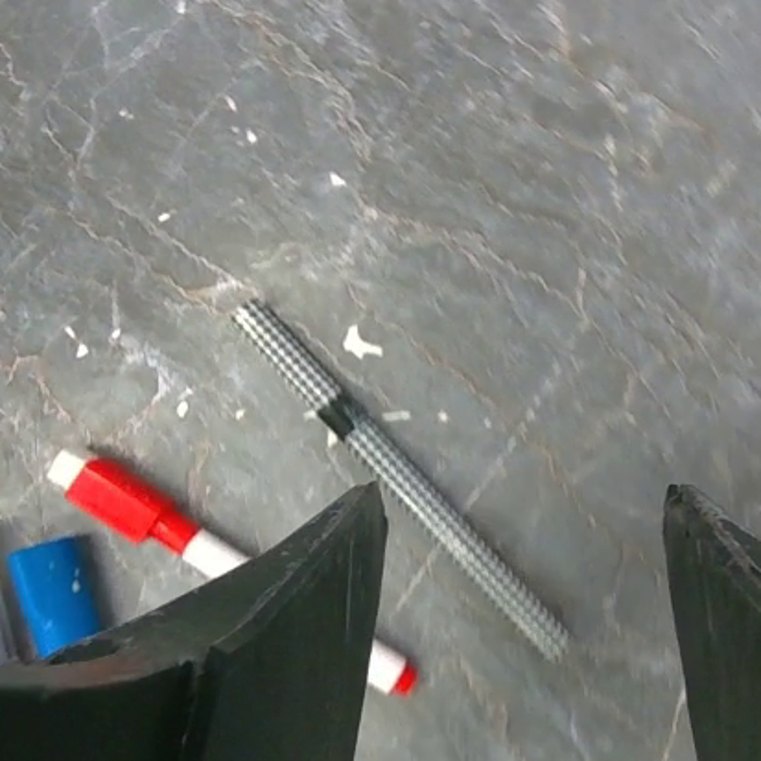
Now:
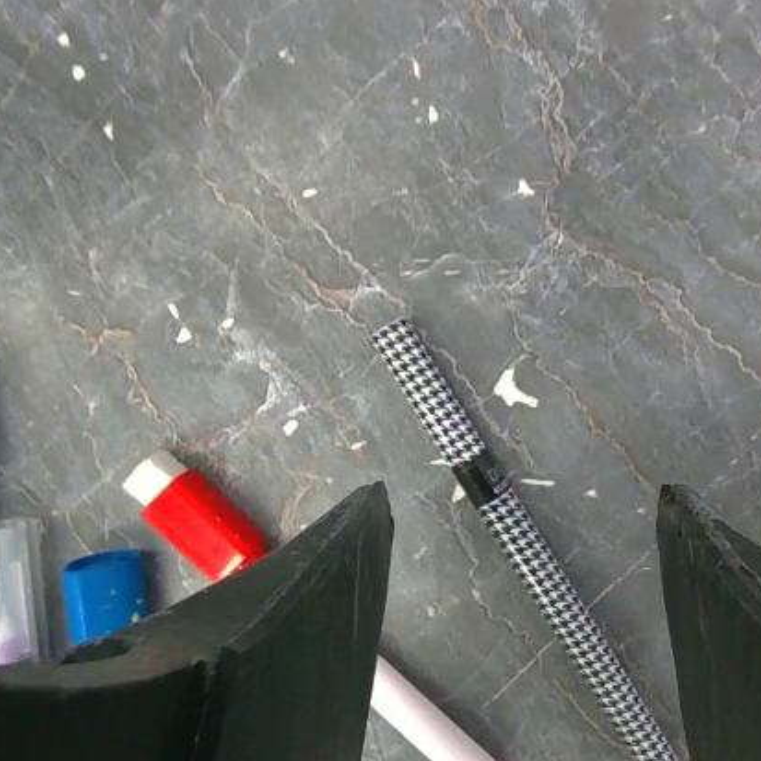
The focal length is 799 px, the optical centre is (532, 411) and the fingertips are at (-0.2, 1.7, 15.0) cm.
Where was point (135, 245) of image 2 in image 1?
[30, 286]
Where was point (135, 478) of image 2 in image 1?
[55, 467]
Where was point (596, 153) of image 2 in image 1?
[388, 141]
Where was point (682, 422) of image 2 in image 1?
[506, 343]
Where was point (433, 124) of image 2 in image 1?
[253, 144]
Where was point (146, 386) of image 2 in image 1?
[58, 397]
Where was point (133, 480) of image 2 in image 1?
[53, 469]
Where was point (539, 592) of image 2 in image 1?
[417, 511]
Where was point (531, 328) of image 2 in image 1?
[364, 290]
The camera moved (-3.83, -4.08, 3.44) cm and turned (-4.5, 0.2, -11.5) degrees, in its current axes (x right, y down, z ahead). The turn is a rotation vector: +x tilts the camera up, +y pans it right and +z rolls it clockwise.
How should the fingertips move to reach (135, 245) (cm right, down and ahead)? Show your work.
Same point in image 1: (30, 286)
Lens distortion: small
Corrected for the turn = (30, 286) rotated by (4.5, -0.2, 11.5) degrees = (58, 120)
Shift in y = 120 − 245 = -125 px
Pixels from centre = 120 − 411 = -291 px
Depth = (focal length × move down − pixels from centre × move ahead) / shift = (799 × (-4.08) − (-291) × 3.44) / (-125) = (-3259.92 − (-1001.04)) / (-125) = -2258.88 / (-125) = 18.1 cm
Right of the camera = (x − centre x) × depth / focal length = (135 − 532) × 18.1 / 799 = -9.0 cm
Down from the camera = (y − centre y) × depth / focal length = (245 − 411) × 18.1 / 799 = -3.8 cm
From the fingertips = (right, down, depth) − fingertips = (-9.0, -3.8, 18.1) − (-0.2, 1.7, 15.0) = (-8.8, -5.5, 3.1) cm
Is that point where the fingertips would close? no
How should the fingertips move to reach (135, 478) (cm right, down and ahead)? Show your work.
Same point in image 1: (55, 467)
Lens distortion: small
Corrected for the turn = (55, 467) rotated by (4.5, -0.2, 11.5) degrees = (55, 308)
Shift in y = 308 − 478 = -170 px
Pixels from centre = 308 − 411 = -103 px
Depth = (focal length × move down − pixels from centre × move ahead) / shift = (799 × (-4.08) − (-103) × 3.44) / (-170) = (-3259.92 − (-354.32)) / (-170) = -2905.6 / (-170) = 17.1 cm
Right of the camera = (x − centre x) × depth / focal length = (135 − 532) × 17.1 / 799 = -8.5 cm
Down from the camera = (y − centre y) × depth / focal length = (478 − 411) × 17.1 / 799 = 1.4 cm
From the fingertips = (right, down, depth) − fingertips = (-8.5, 1.4, 17.1) − (-0.2, 1.7, 15.0) = (-8.3, -0.3, 2.1) cm
Is that point where the fingertips would close? no
